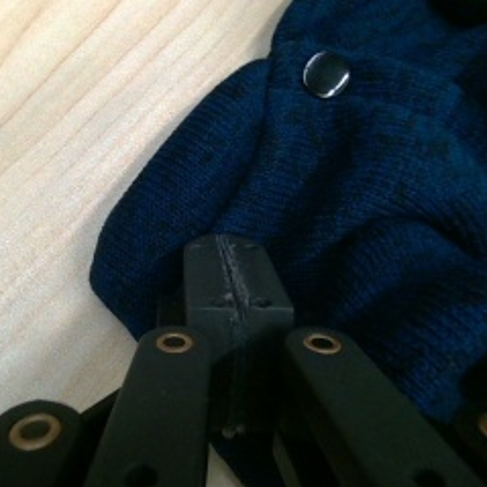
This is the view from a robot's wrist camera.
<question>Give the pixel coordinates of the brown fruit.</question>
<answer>not in the image</answer>
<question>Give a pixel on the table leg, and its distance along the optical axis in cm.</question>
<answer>no table leg in view</answer>
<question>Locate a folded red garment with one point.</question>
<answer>not in frame</answer>
